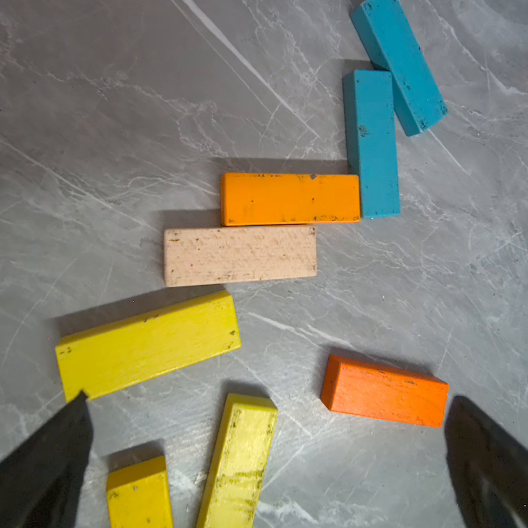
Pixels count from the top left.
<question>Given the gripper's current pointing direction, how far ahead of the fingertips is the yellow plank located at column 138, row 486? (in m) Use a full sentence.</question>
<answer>The yellow plank located at column 138, row 486 lies ahead of the gripper tips, along the gripper axis, by 0.043 m.</answer>
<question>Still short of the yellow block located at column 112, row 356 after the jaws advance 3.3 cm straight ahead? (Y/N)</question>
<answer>Y</answer>
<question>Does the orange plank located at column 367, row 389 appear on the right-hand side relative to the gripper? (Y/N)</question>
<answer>Y</answer>
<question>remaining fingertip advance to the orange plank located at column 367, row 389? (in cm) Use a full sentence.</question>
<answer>The remaining forward travel before the fingers are even with the orange plank located at column 367, row 389 is 9.4 cm.</answer>
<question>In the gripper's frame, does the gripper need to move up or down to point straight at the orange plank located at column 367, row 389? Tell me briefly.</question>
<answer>Move down.</answer>
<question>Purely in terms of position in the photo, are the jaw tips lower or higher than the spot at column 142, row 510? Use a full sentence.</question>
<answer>In the photo, the jaw tips appear higher than the spot at column 142, row 510.</answer>
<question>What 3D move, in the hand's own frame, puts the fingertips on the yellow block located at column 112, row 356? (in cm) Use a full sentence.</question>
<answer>The gripper should go 7.9 cm to the left, 5.2 cm down and 6.8 cm forward.</answer>
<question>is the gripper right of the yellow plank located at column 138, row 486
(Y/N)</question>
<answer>Y</answer>
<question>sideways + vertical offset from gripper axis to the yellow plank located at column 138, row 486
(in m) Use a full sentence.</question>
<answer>It's 0.068 m to the left and 0.110 m down in the gripper's frame.</answer>
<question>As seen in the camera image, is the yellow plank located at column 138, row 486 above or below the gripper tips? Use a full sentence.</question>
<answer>In the camera image, the yellow plank located at column 138, row 486 is below the gripper tips.</answer>
